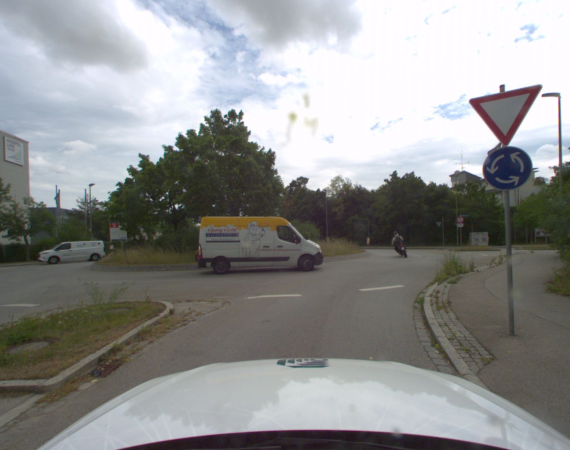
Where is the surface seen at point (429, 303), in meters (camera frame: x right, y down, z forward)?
(3.06, 1.63, 6.44)

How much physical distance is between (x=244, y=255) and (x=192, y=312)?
6773mm

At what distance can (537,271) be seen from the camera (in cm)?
1003

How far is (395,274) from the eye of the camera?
11691 millimetres

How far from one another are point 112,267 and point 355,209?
113 ft

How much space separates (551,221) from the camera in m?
7.59

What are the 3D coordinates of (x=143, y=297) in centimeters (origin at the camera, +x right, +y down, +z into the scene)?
(-359, 184, 812)

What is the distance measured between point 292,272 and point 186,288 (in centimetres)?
478

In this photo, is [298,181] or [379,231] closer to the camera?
[379,231]

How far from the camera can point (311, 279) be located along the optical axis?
1107cm

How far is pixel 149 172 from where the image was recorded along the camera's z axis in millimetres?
23042

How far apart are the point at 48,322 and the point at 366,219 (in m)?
41.5

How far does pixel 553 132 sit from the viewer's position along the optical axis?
153 inches

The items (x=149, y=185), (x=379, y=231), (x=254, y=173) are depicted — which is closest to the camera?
(x=254, y=173)

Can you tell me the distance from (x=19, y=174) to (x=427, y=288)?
191ft

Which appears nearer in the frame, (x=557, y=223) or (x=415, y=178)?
(x=557, y=223)

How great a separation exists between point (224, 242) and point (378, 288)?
6957 millimetres

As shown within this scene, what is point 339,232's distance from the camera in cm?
4715

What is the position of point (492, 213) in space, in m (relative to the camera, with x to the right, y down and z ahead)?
(23.91, -1.35, 35.27)

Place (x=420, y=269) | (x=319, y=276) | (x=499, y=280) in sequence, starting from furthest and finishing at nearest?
(x=420, y=269) > (x=319, y=276) > (x=499, y=280)

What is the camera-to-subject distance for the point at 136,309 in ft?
21.6

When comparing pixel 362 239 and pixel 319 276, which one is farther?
pixel 362 239

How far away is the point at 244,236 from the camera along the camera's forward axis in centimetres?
1354
